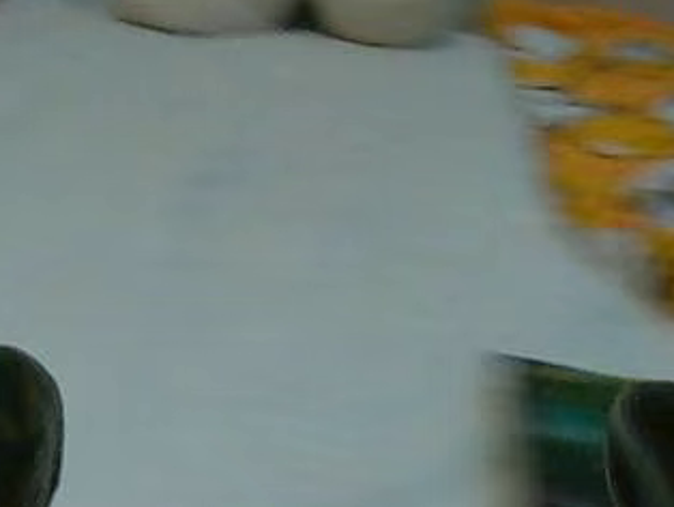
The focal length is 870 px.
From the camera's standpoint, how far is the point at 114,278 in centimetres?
51.9

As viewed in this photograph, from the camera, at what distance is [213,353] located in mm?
454

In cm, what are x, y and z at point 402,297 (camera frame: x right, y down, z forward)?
(3.9, 2.8, 53.0)

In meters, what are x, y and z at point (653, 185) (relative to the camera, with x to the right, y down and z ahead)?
(0.252, -0.052, 0.726)

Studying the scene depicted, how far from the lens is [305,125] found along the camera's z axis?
84.8 cm

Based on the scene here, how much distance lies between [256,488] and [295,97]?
2.008ft

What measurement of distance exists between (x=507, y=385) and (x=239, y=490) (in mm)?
147

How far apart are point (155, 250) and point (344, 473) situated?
23.8cm

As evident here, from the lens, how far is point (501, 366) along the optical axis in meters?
0.448

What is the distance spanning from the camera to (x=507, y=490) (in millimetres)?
368

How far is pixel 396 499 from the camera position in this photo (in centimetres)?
36.6

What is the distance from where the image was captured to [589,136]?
85.5 cm

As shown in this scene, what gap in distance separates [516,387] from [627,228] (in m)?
0.227

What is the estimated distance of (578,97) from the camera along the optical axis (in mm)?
964

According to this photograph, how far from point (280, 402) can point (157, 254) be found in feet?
0.577

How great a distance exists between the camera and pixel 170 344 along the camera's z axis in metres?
0.457

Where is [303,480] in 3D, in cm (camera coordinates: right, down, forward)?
(-1.5, 9.8, 37.1)

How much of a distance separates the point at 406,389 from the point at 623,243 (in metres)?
0.229
